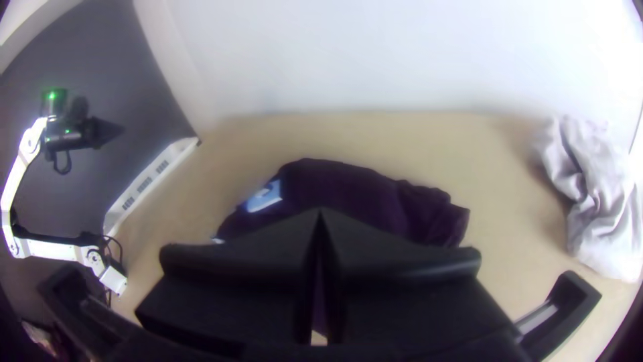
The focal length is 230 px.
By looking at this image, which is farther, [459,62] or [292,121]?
[292,121]

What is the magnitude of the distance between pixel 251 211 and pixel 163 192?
516 mm

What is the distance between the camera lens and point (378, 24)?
49.0 centimetres

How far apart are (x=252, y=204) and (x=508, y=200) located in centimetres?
35.2

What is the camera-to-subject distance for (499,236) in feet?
0.666

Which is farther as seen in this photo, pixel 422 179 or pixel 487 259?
pixel 422 179

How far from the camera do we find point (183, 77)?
1.170 meters

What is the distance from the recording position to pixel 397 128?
453 mm

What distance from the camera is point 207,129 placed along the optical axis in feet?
4.687

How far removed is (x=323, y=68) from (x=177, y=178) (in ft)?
1.902

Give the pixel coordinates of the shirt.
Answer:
(361, 190)

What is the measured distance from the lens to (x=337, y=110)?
2.442ft

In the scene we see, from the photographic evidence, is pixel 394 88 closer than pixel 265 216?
No

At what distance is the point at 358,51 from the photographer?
0.569 m

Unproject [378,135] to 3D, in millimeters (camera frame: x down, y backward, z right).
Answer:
(-37, -452, 114)

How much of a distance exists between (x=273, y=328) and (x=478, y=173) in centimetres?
35.6

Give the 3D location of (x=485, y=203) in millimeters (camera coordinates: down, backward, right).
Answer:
(67, -248, 219)

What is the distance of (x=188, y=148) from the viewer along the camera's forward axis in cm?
75.4
